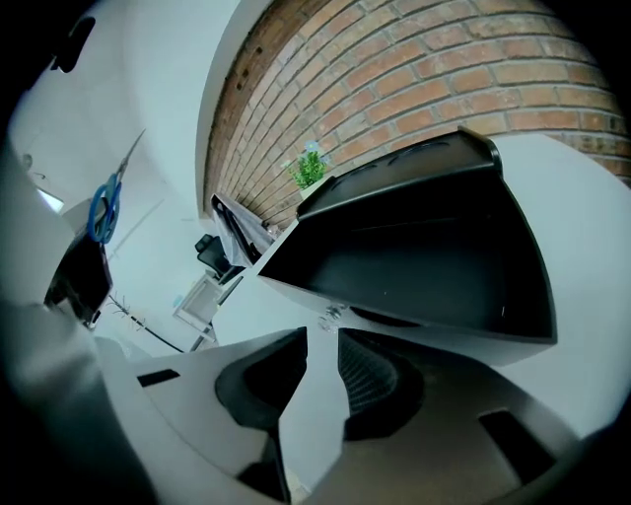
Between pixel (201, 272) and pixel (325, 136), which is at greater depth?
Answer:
pixel (201, 272)
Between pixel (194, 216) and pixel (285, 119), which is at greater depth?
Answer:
pixel (194, 216)
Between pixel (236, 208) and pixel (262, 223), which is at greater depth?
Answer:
pixel (262, 223)
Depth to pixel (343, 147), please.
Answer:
46.1 cm
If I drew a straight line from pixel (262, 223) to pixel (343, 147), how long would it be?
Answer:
95.9 cm
